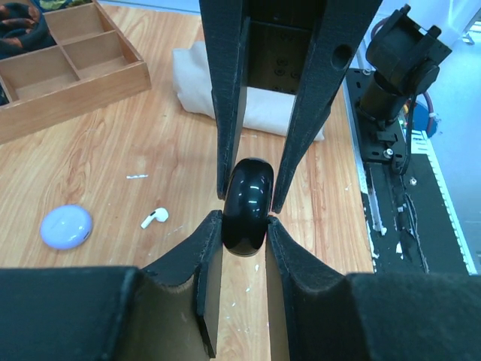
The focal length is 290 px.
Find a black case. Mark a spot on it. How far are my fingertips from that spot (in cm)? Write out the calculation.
Where the fingertips would meet: pixel (243, 219), depth ≈ 14.9 cm
Black case: pixel (247, 198), depth ≈ 12.8 cm
Ahead = object depth - fingertip depth = 12.8 - 14.9 = -2.1 cm
Right of the fingertips ≈ 0.2 cm
Down from the fingertips ≈ -1.2 cm
Straight-line distance = √(ahead² + right² + down²) = √((-2.1)² + 0.2² + (-1.2)²) = 2.4 cm
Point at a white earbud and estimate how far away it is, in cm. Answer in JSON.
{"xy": [154, 216], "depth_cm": 33.7}
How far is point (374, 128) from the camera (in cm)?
44.6
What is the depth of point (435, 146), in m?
0.453
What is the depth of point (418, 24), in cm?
33.5
